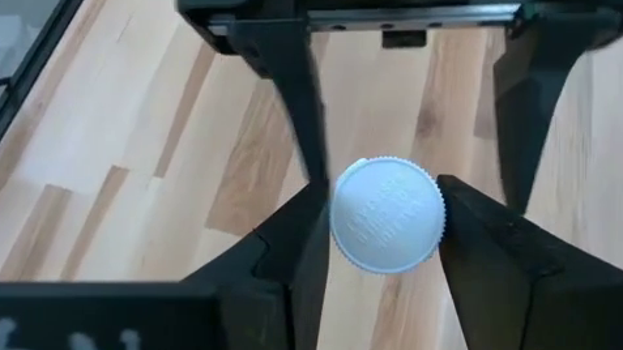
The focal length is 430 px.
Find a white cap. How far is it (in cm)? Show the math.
Location: (389, 212)
Endpoints: (388, 157), (388, 273)
Size in the image = 273 - 157 = 116 px
True size ≈ 2.5 cm
Depth = focal length * true size / size in the image = 430 * 2.5 / 116 = 9.3 cm
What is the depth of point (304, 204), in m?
0.088
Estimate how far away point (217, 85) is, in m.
0.350
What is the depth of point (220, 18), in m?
0.158
